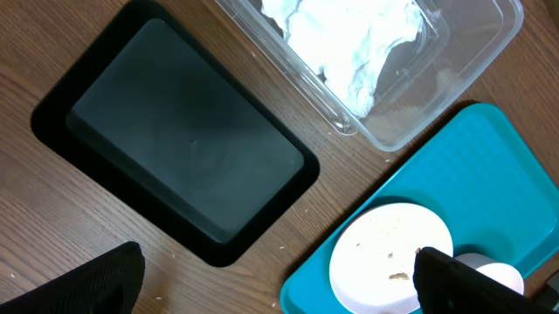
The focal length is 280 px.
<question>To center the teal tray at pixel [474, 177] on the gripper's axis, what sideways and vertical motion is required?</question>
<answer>Right 285 mm / down 136 mm</answer>
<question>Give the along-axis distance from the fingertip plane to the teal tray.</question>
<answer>290 mm</answer>
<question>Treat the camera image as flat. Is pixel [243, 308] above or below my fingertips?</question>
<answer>Below</answer>
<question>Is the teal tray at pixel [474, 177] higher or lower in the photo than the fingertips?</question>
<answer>Higher</answer>
